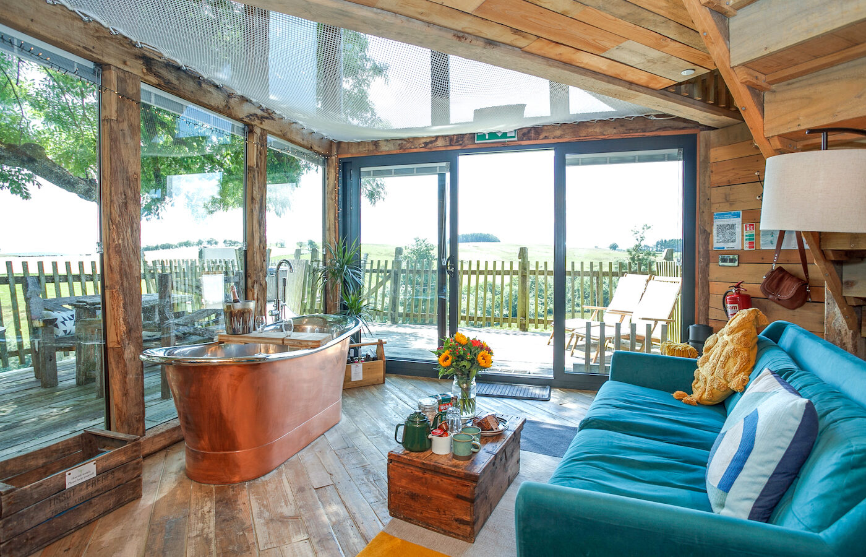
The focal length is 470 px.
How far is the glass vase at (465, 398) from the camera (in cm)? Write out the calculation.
Opposite edges: (466, 377), (464, 422)
Actual size ≈ 23.1 cm
Size in the image = √((466 − 464)² + (422 − 377)²) = 45 px
Distance from the camera = focal length × actual size ÷ size in the image = 470 × 23.1 ÷ 45 = 241.3 cm
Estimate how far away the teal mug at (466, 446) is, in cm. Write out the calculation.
Opposite edges: (452, 447), (480, 447)
Actual size ≈ 12.3 cm
Size in the image = 480 − 452 = 28 px
Distance from the camera = focal length × actual size ÷ size in the image = 470 × 12.3 ÷ 28 = 206.5 cm
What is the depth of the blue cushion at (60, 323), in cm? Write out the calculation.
Opposite edges: (44, 317), (75, 317)
Actual size ≈ 16.4 cm
Size in the image = 75 − 44 = 31 px
Distance from the camera = focal length × actual size ÷ size in the image = 470 × 16.4 ÷ 31 = 248.6 cm
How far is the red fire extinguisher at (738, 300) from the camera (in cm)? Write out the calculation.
Opposite edges: (724, 310), (750, 295)
Actual size ≈ 22.7 cm
Size in the image = √((750 − 724)² + (310 − 295)²) = 30 px
Distance from the camera = focal length × actual size ÷ size in the image = 470 × 22.7 ÷ 30 = 355.6 cm
